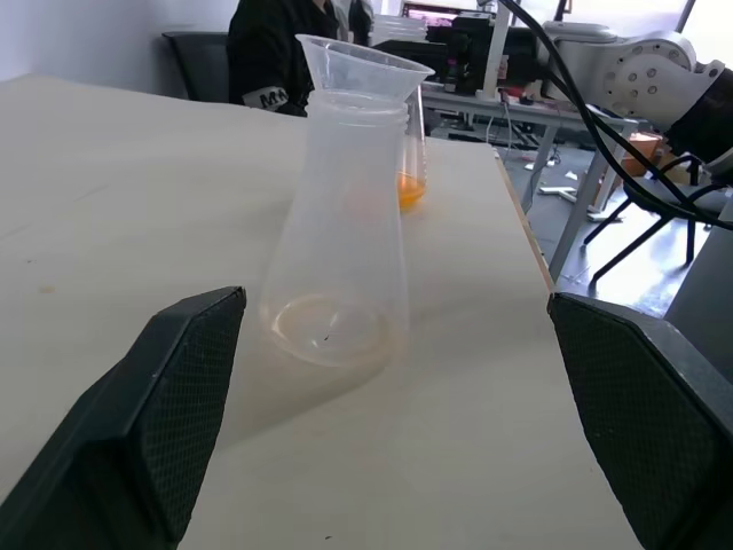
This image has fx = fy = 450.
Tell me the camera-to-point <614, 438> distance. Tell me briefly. Depth: 76 millimeters.
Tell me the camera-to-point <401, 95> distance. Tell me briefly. Depth: 189 millimeters.
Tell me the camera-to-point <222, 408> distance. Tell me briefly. Depth: 86 millimeters.
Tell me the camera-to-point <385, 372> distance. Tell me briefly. Depth: 234 millimeters.
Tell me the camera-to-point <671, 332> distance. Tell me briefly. Depth: 71 millimeters.
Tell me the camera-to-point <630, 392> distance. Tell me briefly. Depth: 72 millimeters.
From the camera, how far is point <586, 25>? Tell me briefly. The camera is 316 millimeters from point <586, 25>.
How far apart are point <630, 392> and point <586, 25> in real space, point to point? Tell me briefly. Around 333 millimeters.
